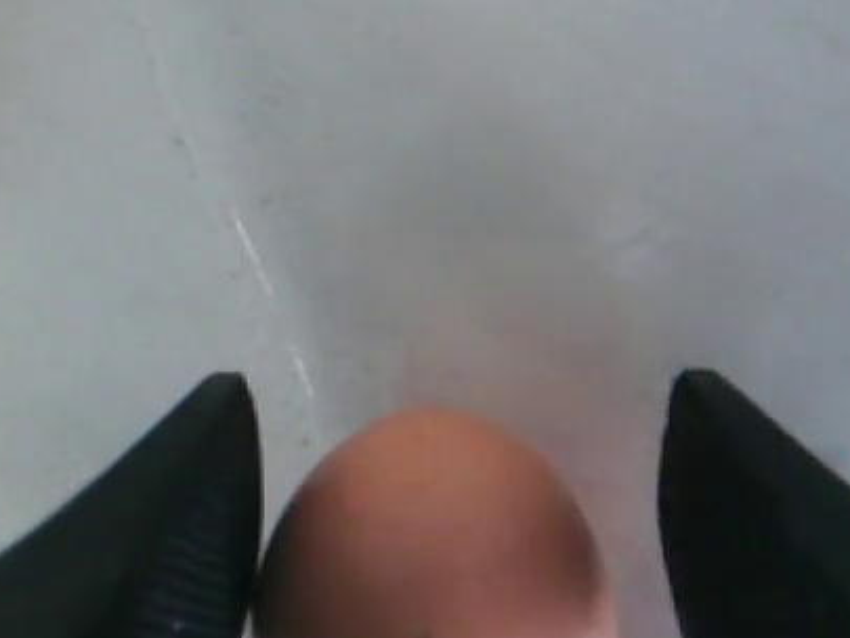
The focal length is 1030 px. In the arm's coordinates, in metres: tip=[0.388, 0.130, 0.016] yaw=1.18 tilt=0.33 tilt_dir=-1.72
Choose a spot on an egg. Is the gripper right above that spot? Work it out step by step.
Egg: pixel (435, 588)
Spot straight below the gripper: (461, 447)
Offset right in the picture ≈ 0.004 m
Offset up in the picture ≈ 0.001 m
Picture right, in the arm's axes = (cos(yaw), sin(yaw)) = (cos(1.18), sin(1.18)) = (0.381, 0.925)
Picture up, in the arm's axes = (-sin(yaw), cos(yaw)) = (-0.925, 0.381)
Move = offset right · picture right + offset up · picture up = 0.004 · (0.381, 0.925) + 0.001 · (-0.925, 0.381) = (0.001, 0.004) m
Goal = tip + move = (0.388, 0.130) + (0.001, 0.004) = (0.389, 0.134) m
Distance to move = √(0.001² + 0.004²) = 0.004 m
Lined up (within 0.02 m)? 0.004 < 0.02, so yes
